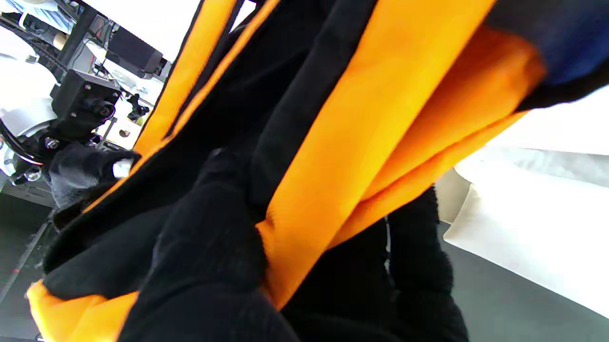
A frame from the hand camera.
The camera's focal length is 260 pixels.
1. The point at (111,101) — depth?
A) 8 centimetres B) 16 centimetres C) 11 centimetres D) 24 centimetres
D) 24 centimetres
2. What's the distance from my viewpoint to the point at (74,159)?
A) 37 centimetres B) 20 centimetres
B) 20 centimetres
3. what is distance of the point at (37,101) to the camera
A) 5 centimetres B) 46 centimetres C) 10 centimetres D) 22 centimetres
D) 22 centimetres
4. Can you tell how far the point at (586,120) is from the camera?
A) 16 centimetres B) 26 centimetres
B) 26 centimetres
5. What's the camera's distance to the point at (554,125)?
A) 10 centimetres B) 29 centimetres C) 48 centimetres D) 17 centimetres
B) 29 centimetres
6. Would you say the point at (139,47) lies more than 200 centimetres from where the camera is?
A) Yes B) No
B) No
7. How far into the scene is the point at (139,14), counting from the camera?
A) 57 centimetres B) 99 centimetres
A) 57 centimetres
